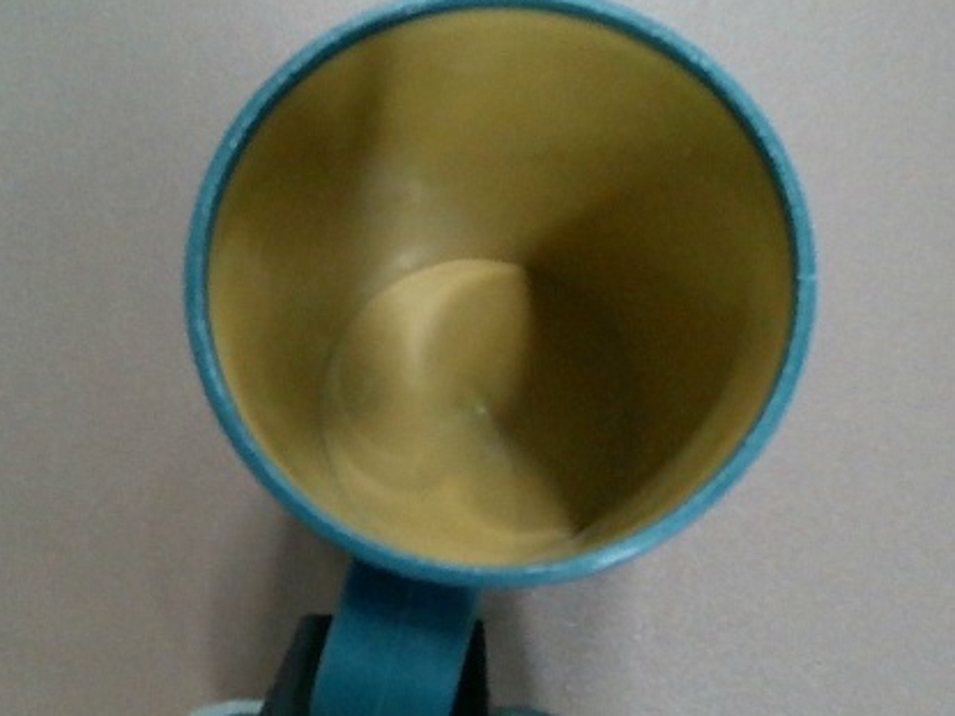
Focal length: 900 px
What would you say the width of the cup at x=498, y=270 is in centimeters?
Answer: about 8.0 cm
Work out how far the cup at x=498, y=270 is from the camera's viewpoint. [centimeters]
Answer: about 20.7 cm
